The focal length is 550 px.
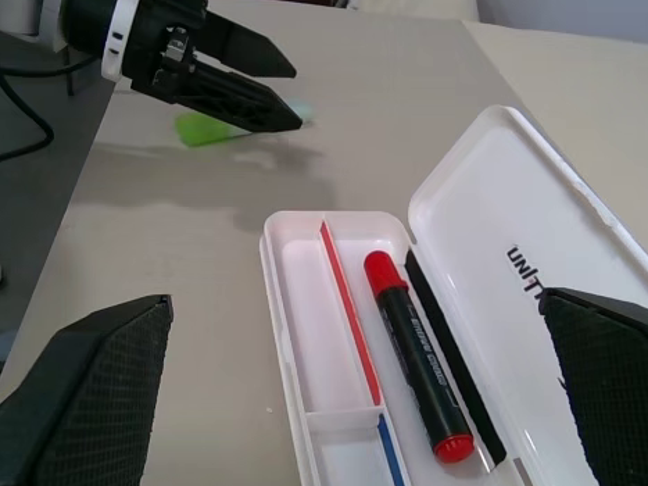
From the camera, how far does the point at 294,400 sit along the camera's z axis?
0.786 feet

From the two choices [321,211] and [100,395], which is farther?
[321,211]

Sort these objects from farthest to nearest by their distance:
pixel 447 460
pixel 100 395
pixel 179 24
1. pixel 179 24
2. pixel 447 460
3. pixel 100 395

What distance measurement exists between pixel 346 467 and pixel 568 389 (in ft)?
0.504

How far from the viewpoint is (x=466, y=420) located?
25.3 centimetres

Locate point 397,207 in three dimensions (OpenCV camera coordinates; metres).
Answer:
(0.049, -0.023, 0.369)

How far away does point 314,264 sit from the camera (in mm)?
310

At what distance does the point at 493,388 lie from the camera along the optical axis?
9.87 inches

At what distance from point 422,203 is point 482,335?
0.298 feet

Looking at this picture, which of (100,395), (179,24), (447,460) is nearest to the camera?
(100,395)

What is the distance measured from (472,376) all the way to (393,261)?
0.265 feet

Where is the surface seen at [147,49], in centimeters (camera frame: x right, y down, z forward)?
(-9.5, -10.4, 29.8)

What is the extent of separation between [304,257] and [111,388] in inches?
9.56

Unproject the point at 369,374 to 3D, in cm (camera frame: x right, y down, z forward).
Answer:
(2.2, 6.2, 25.4)

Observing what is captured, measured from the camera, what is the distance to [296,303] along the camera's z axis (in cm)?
28.7

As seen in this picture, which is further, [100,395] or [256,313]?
[256,313]

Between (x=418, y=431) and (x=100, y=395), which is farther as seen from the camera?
(x=418, y=431)

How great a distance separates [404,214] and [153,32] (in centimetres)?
18.6

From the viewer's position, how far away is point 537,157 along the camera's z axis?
26.2cm

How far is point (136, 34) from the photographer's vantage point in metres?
0.294

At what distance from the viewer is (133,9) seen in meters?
0.287

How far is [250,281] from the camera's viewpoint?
0.300 meters

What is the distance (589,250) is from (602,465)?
0.545 ft
